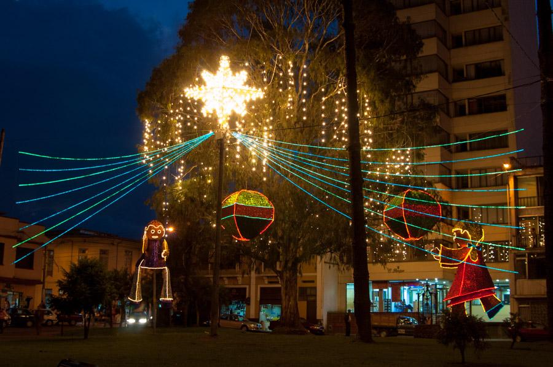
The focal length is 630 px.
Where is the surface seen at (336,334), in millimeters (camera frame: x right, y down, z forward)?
(4317, 10870, 45438)

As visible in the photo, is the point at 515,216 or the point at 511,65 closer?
the point at 515,216

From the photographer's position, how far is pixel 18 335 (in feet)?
87.7

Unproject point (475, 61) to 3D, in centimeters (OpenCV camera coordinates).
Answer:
(1606, -985, 5094)

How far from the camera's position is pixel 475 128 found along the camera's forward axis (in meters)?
49.9

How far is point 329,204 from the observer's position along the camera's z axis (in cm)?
2441

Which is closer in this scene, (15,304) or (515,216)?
(515,216)

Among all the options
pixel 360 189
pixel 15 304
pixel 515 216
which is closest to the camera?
pixel 360 189

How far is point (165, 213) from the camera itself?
28.5 meters

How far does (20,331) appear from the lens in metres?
32.1

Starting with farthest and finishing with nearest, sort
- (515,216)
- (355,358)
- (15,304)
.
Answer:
(15,304)
(515,216)
(355,358)

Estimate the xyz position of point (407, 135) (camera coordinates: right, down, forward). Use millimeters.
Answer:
(5691, -2076, 27484)

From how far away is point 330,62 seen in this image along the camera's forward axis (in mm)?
26750

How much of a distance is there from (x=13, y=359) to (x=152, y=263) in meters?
11.5

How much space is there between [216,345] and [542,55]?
38.5 ft

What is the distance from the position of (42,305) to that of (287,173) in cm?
1515

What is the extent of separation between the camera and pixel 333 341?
18.8 m

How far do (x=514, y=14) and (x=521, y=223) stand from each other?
17.2 m

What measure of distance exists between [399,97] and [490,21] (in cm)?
2654

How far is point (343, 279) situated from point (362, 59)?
26977 mm

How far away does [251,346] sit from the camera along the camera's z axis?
1684 centimetres

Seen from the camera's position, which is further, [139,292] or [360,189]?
[139,292]

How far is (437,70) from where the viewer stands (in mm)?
48750
